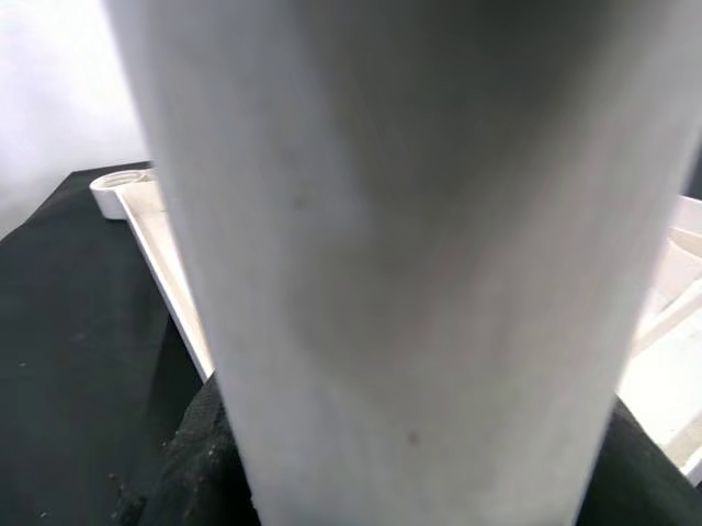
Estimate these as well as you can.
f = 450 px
Query: At what distance from the camera does the surface at column 344, row 140 appear?
Result: 0.047 metres
Query: Length of the straight line joining the surface at column 446, row 426 and the surface at column 113, row 352?
Result: 0.317 metres
Query: What's the range from the camera to the surface at column 113, row 352?
Result: 0.314 metres
Query: Which is the far one, the surface at column 285, row 207 or the surface at column 134, row 380?
Result: the surface at column 134, row 380
